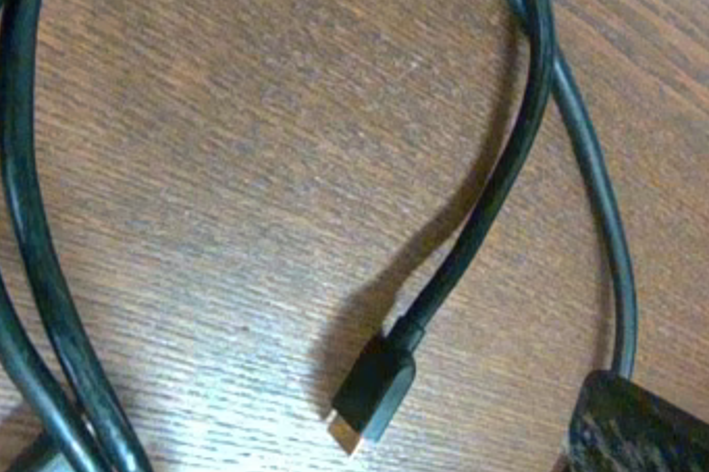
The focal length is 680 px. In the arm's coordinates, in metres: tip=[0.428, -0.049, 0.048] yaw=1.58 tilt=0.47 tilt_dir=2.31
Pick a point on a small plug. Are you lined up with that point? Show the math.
Small plug: at (377, 383)
Going straight down, the gripper lands at: (164, 278)
Error right in the picture: about 0.051 m
Error up in the picture: about -0.029 m
Picture right, in the arm's axes = (cos(yaw), sin(yaw)) = (cos(1.58), sin(1.58)) = (-0.009, 1.000)
Picture up, in the arm's axes = (-sin(yaw), cos(yaw)) = (-1.000, -0.009)
Move = error right * picture right + error up * picture up = 0.051 * (-0.009, 1.000) + (-0.029) * (-1.000, -0.009) = (0.029, 0.051) m
Goal = tip + move = (0.428, -0.049) + (0.029, 0.051) = (0.457, 0.002) m
Length of the move = sqrt(0.029^2 + 0.051^2) = 0.059 m
Lined up (within 0.02 m)? 0.059 >= 0.02, so no
